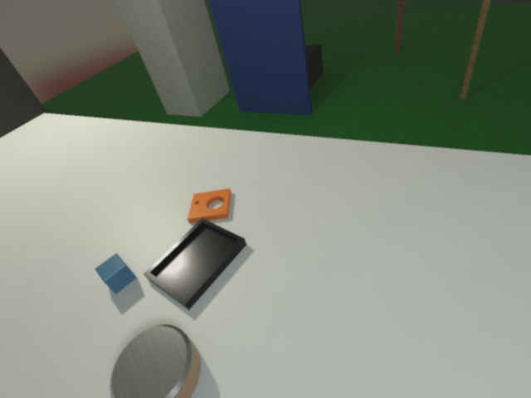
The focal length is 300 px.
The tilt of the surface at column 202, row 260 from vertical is 90 deg.
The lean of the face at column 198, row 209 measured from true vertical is 90 deg.
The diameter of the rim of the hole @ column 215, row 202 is 3.1 centimeters.
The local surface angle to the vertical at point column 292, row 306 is 90 deg.
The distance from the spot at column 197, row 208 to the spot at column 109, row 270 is 15.7 centimeters.
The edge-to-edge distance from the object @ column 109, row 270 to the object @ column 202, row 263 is 1.8 centimeters.
